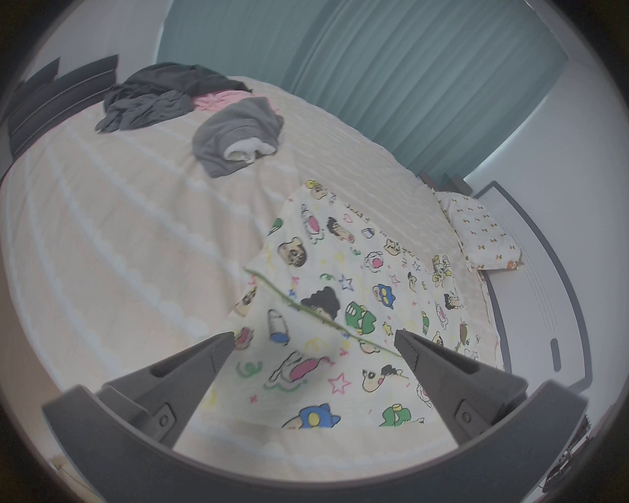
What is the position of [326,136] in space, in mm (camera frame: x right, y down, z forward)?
(52, -457, 593)

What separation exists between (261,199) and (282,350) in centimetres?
20.8

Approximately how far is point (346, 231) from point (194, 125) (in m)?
0.42

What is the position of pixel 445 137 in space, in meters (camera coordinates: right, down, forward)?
(1.106, -0.958, 1.027)

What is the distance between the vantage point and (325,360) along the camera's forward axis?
6.27 inches

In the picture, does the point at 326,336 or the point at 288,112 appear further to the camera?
the point at 288,112

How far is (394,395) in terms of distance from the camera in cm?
16.5

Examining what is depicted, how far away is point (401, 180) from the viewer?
742 mm

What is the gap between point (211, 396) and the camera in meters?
0.11

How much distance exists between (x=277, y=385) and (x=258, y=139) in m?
0.36

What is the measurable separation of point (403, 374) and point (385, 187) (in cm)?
56.4

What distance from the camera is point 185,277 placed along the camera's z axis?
0.495 ft

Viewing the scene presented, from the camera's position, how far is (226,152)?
22.9cm

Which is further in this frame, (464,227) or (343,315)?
(464,227)

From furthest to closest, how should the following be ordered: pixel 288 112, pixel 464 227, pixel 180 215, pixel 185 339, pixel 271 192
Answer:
pixel 464 227 → pixel 288 112 → pixel 271 192 → pixel 180 215 → pixel 185 339

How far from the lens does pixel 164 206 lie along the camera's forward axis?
0.17m

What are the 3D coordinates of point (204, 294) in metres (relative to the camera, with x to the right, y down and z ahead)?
(-0.111, 0.043, 0.152)

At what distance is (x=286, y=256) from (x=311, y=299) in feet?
0.20

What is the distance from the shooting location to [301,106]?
2.421 ft

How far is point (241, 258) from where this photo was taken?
191 millimetres

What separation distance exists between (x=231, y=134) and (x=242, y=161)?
0.05m

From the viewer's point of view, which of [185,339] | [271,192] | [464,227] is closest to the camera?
[185,339]

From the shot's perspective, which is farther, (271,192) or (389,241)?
(389,241)
